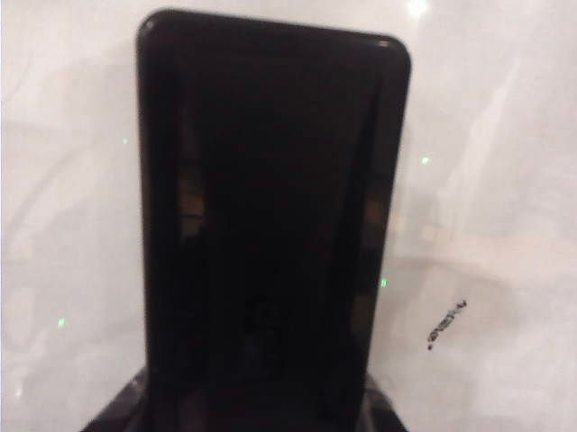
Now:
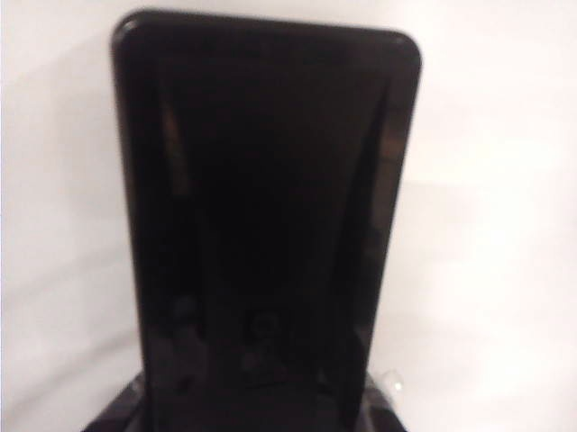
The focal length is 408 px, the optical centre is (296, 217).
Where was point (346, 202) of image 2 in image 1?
moved
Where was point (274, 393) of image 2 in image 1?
moved
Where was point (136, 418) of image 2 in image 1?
on the gripper
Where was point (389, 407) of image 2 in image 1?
on the gripper
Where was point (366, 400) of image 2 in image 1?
on the gripper
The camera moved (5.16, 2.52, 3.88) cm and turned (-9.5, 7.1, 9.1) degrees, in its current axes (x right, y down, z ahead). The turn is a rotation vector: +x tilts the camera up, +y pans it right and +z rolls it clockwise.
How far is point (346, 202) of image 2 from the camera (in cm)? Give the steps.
Match in image 1: it moved, so can't triangulate
Depth by eye ≈ 7.2 cm
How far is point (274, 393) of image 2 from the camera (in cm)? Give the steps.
Match in image 1: it moved, so can't triangulate
Depth by eye ≈ 8.4 cm
